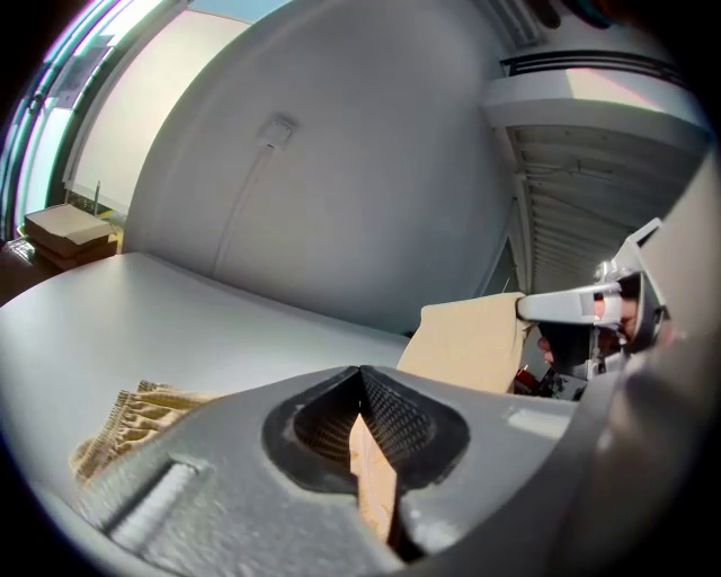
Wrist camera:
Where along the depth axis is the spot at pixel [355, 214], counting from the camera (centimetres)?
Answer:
63.5 centimetres
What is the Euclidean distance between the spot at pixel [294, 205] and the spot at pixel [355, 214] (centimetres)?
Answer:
23.2 centimetres
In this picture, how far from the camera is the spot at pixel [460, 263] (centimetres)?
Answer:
113.6 centimetres
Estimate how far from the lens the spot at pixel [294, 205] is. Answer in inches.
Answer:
20.6 inches
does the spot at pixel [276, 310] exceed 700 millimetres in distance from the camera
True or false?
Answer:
false
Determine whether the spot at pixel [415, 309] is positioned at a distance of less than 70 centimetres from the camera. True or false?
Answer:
false
